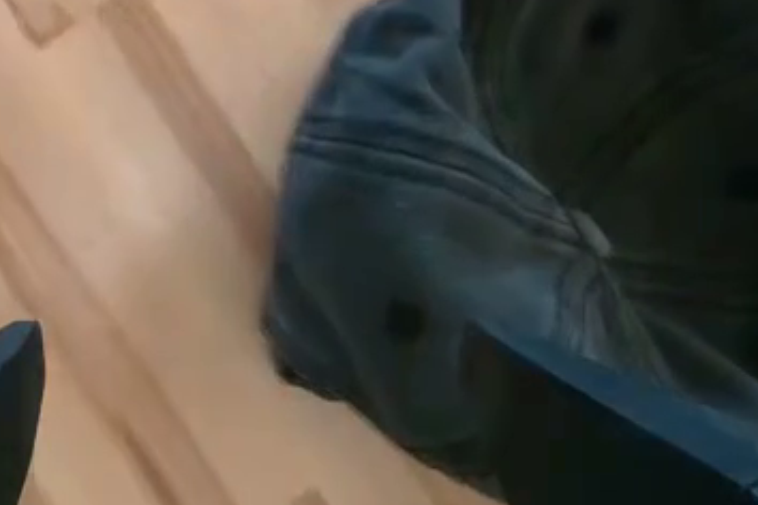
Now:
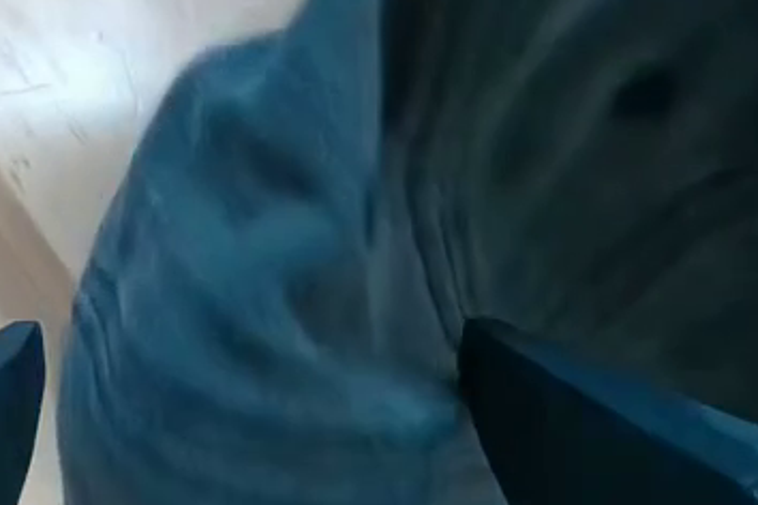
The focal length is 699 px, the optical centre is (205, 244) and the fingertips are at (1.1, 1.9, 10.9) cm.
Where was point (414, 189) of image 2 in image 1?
[480, 82]
